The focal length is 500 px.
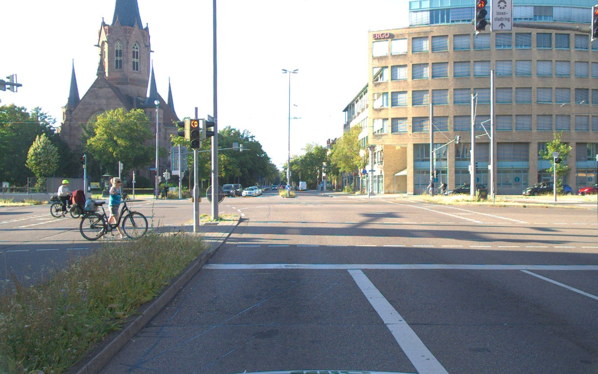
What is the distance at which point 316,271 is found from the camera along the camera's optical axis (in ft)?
28.4

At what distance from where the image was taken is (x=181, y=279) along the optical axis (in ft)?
23.8

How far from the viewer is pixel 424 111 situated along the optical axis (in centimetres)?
6950

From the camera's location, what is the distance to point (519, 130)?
68037 mm

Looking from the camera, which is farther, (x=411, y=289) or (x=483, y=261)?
(x=483, y=261)

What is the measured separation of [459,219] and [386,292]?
43.1 feet

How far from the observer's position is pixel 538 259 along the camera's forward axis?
33.4ft

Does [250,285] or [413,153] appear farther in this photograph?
[413,153]

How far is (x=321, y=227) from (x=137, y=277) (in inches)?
402

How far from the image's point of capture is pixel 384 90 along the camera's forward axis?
7121cm

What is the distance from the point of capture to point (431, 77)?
69.4 m

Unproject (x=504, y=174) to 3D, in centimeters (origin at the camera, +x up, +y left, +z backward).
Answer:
(120, -2744, -6885)

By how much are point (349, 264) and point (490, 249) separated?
4.07 meters

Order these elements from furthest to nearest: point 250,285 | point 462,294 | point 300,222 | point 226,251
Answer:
1. point 300,222
2. point 226,251
3. point 250,285
4. point 462,294

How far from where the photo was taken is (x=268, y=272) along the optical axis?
28.0 feet

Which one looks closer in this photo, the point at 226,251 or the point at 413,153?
the point at 226,251

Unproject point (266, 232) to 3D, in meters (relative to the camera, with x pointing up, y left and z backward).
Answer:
(-1.36, 1.09, -14.68)

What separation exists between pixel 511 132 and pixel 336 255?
211 feet

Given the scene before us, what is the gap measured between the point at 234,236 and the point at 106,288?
27.3ft

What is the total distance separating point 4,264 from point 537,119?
7016cm

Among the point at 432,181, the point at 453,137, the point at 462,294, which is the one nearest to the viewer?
the point at 462,294

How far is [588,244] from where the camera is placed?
12555 millimetres

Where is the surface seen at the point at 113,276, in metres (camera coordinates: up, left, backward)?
(-1.04, 2.24, -5.94)
